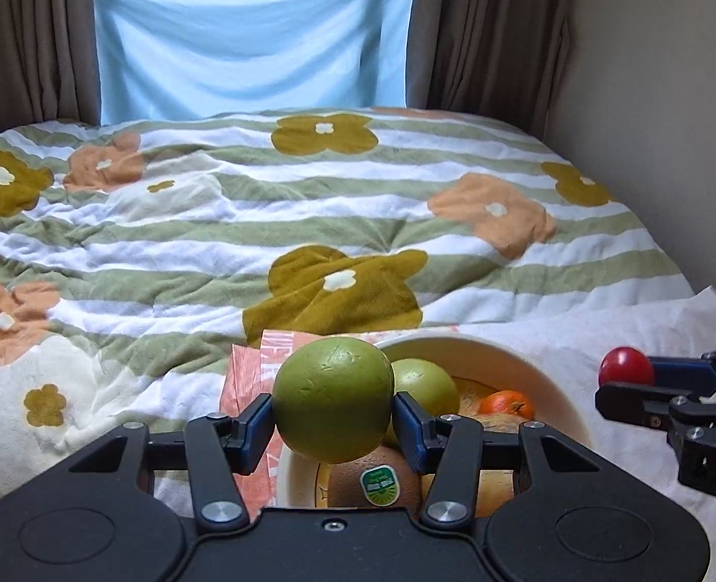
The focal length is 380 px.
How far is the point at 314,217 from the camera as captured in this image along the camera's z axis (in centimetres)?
70.0

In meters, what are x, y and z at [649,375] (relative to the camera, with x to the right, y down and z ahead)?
(0.143, 0.038, 0.143)

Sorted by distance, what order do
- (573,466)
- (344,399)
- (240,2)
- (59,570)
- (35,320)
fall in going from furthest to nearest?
1. (240,2)
2. (35,320)
3. (344,399)
4. (573,466)
5. (59,570)

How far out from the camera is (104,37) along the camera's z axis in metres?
0.88

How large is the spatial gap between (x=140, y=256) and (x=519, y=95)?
139.8 cm

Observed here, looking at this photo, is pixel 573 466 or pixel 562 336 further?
pixel 562 336

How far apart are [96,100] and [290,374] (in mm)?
1453

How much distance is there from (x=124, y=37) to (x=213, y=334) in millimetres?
1198

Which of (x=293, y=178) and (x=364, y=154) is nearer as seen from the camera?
(x=293, y=178)

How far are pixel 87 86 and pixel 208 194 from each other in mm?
849

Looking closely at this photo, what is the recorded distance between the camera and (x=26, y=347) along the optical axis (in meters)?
0.42

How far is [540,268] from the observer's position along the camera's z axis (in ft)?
2.21

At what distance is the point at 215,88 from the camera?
116.2cm

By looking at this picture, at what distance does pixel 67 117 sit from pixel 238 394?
1355mm

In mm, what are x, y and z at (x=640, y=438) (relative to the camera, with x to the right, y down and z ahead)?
(239, 116, 236)

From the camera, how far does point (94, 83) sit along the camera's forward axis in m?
0.95

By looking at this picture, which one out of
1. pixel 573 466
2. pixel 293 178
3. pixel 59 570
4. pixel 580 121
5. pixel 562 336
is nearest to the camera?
pixel 59 570

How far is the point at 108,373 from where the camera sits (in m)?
0.44

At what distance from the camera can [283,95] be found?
1249 mm

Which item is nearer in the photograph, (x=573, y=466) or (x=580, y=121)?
(x=573, y=466)

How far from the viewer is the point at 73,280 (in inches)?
22.03

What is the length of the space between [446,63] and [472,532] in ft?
4.79

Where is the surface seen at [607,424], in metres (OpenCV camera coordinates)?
(0.203, 0.103, 0.245)
